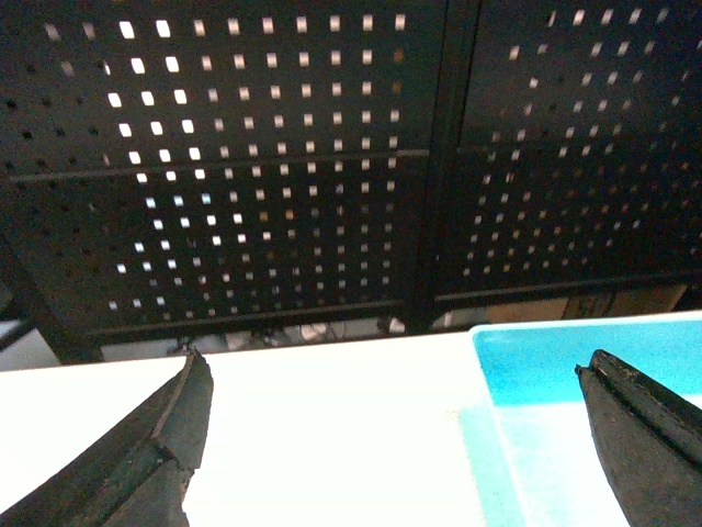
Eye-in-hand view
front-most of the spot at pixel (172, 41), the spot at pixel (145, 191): spot at pixel (172, 41)
